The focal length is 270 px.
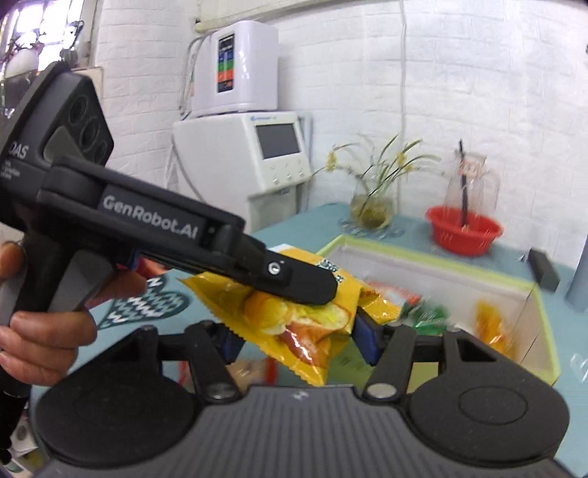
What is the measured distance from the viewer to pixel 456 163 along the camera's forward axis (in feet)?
1.695

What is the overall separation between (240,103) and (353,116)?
12.40 inches

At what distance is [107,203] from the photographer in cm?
7.9

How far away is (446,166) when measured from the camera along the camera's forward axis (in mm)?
599

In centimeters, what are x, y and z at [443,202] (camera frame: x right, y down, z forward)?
(36.1, -10.9, 63.8)

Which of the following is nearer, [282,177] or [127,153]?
[282,177]

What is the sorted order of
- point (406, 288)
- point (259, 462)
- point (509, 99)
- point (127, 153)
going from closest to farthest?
point (259, 462), point (406, 288), point (509, 99), point (127, 153)

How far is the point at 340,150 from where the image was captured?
764 mm

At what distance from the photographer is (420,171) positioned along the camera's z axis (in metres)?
0.651

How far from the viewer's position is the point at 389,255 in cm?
34.3

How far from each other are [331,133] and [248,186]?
0.295m

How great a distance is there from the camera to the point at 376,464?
0.034 metres

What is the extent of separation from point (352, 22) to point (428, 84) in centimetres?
29.3

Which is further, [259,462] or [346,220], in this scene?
[346,220]

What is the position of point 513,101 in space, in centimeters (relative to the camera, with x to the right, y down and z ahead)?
(49.1, -33.3, 43.0)

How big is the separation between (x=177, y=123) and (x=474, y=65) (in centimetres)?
93.1

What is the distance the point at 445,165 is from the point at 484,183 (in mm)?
133

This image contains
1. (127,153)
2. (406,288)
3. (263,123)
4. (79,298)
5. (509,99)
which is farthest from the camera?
(127,153)

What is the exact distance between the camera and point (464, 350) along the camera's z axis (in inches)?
2.99

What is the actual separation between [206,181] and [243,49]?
1.387ft

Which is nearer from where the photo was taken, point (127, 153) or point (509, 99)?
point (509, 99)

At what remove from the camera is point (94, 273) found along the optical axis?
102 mm

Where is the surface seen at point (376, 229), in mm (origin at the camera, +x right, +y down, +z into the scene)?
(173, -35, 626)
